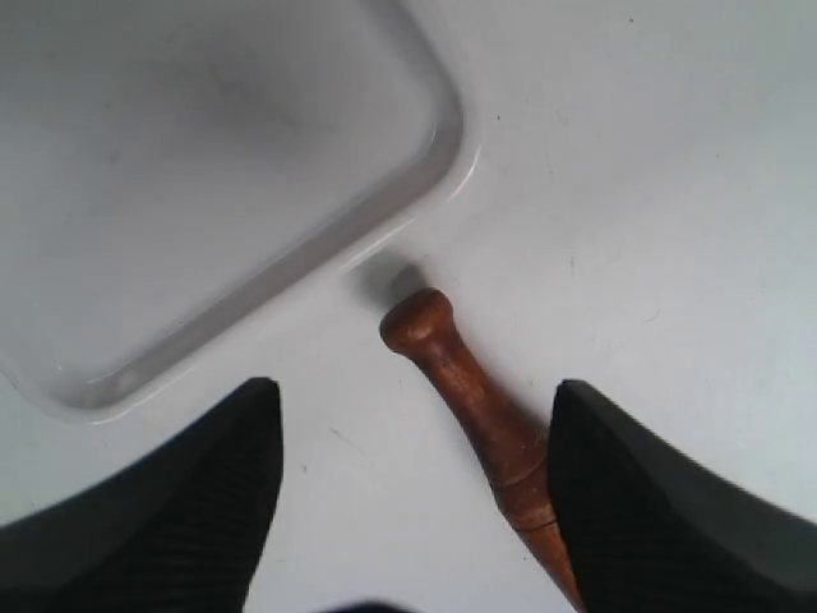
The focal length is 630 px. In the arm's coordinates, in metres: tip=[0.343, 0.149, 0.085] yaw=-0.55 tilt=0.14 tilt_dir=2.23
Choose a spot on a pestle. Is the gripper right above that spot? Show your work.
Pestle: at (472, 395)
Spot straight below the gripper: (444, 311)
Gap right in the image ≈ 0.011 m
Gap up in the image ≈ -0.025 m
Image right, in the arm's axes = (cos(yaw), sin(yaw)) = (cos(-0.55), sin(-0.55)) = (0.853, -0.523)
Image up, in the arm's axes = (-sin(yaw), cos(yaw)) = (0.523, 0.853)
Move = gap right * image right + gap up * image up = 0.011 * (0.853, -0.523) + (-0.025) * (0.523, 0.853) = (-0.004, -0.027) m
Goal = tip + move = (0.343, 0.149) + (-0.004, -0.027) = (0.339, 0.122) m
Distance to move = sqrt((-0.004)^2 + (-0.027)^2) = 0.027 m
Lined up (within 0.02 m)? 0.027 >= 0.02, so no
